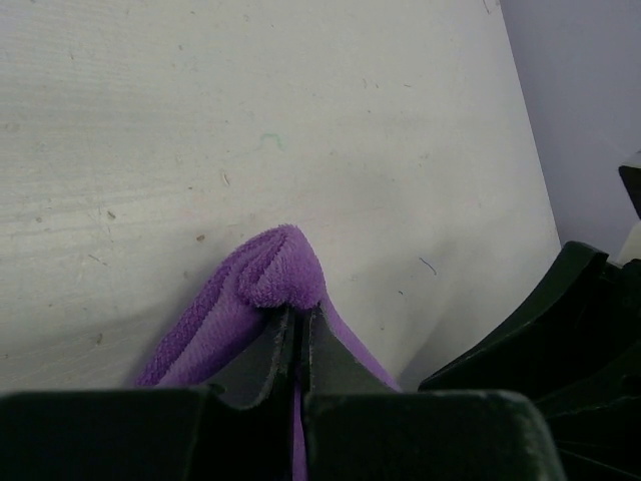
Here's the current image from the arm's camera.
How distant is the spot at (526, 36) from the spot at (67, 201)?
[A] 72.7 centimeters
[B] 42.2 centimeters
[A] 72.7 centimeters
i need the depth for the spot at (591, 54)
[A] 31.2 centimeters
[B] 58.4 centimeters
[B] 58.4 centimeters
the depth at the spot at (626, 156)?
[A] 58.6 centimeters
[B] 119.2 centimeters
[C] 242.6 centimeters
[A] 58.6 centimeters
